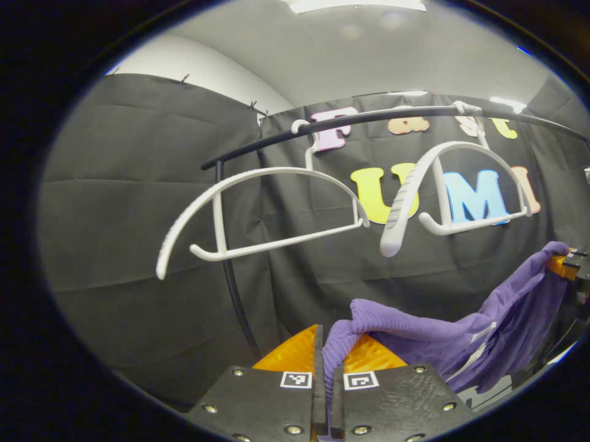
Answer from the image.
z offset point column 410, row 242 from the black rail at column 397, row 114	540 millimeters
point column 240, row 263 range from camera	979 millimeters
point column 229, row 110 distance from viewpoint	1167 millimeters
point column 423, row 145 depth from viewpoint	867 millimeters
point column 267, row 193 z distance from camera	1216 millimeters
